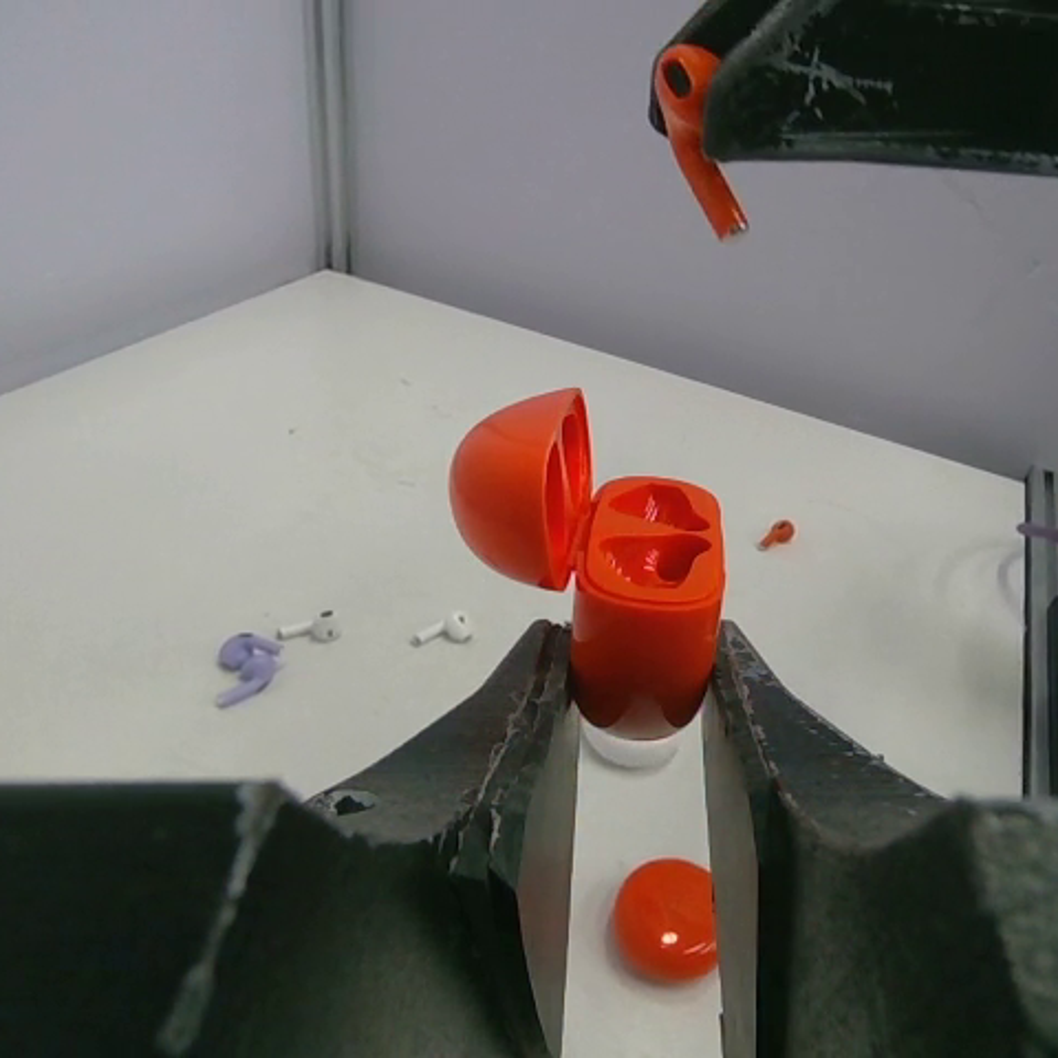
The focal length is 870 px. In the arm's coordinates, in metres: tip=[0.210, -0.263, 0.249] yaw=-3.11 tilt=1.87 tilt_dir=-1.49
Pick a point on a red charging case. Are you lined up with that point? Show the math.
Red charging case: at (644, 545)
Going straight down, the gripper lands at: (643, 642)
Offset right in the picture ≈ -0.003 m
Offset up in the picture ≈ -0.012 m, ignoring height (the point only appears above the landing spot because of the viewpoint)
Picture right, in the arm's axes = (cos(yaw), sin(yaw)) = (cos(-3.11), sin(-3.11)) = (-1.000, -0.032)
Picture up, in the arm's axes = (-sin(yaw), cos(yaw)) = (0.032, -1.000)
Move = offset right · picture right + offset up · picture up = -0.003 · (-1.000, -0.032) + (-0.012) · (0.032, -1.000) = (0.003, 0.012) m
Goal = tip + move = (0.210, -0.263) + (0.003, 0.012) = (0.213, -0.251) m
Length of the move = √(0.003² + 0.012²) = 0.012 m
Lined up (within 0.02 m)? 0.012 < 0.02, so yes
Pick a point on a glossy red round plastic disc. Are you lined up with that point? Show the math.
Glossy red round plastic disc: at (664, 915)
Going straight down, the gripper lands at: (643, 642)
Offset right in the picture ≈ 0.035 m
Offset up in the picture ≈ 0.086 m, ignoring height (the point only appears below the landing spot because of the viewpoint)
Picture right, in the arm's axes = (cos(yaw), sin(yaw)) = (cos(-3.11), sin(-3.11)) = (-1.000, -0.032)
Picture up, in the arm's axes = (-sin(yaw), cos(yaw)) = (0.032, -1.000)
Move = offset right · picture right + offset up · picture up = 0.035 · (-1.000, -0.032) + 0.086 · (0.032, -1.000) = (-0.032, -0.087) m
Goal = tip + move = (0.210, -0.263) + (-0.032, -0.087) = (0.178, -0.350) m
Length of the move = √((-0.032)² + (-0.087)²) = 0.093 m
Lined up (within 0.02 m)? 0.093 ≥ 0.02, so no
